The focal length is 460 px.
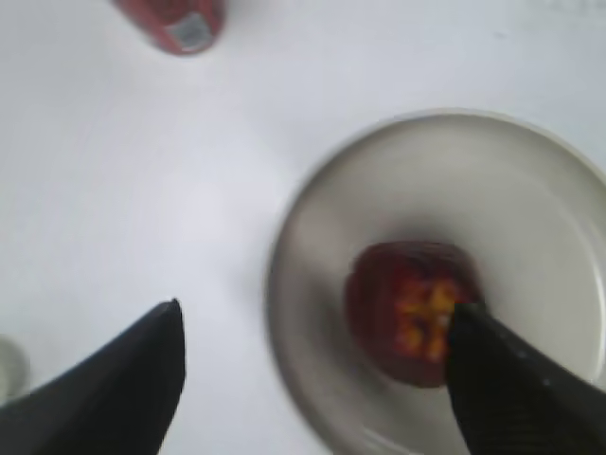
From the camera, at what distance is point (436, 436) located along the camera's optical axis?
26.4cm

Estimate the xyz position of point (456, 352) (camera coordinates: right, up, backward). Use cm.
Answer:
(3.6, -3.3, -11.1)

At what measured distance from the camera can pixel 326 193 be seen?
28.1 cm

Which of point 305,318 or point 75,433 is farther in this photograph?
point 305,318

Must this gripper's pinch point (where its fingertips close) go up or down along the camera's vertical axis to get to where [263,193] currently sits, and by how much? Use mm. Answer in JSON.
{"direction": "up", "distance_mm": 44}

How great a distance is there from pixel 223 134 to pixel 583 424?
0.270 meters

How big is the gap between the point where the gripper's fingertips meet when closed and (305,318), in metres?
0.153

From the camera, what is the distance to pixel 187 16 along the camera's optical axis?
272 mm

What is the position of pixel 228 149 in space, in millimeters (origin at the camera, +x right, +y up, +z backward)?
(-49, 41, -306)

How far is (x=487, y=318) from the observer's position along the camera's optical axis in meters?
0.106

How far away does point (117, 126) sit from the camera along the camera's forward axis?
30.6cm

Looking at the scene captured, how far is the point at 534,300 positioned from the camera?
10.56 inches

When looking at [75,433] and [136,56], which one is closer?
[75,433]

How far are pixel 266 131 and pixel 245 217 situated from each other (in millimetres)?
59

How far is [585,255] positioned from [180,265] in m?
0.237

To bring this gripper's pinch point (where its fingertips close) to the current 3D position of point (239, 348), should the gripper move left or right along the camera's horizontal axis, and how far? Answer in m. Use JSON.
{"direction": "left", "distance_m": 0.042}

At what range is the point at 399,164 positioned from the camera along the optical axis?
0.927 ft

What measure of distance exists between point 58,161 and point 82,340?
0.376 ft

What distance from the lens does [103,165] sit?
11.92 inches

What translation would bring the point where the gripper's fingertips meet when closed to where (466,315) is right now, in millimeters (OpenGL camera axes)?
(35, 8, 13)

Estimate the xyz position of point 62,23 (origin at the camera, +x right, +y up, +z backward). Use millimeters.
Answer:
(-160, 125, -311)

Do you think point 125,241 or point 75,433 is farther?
point 125,241

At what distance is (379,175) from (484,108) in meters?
0.089

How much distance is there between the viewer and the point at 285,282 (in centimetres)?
27.0

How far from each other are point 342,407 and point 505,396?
0.189 m
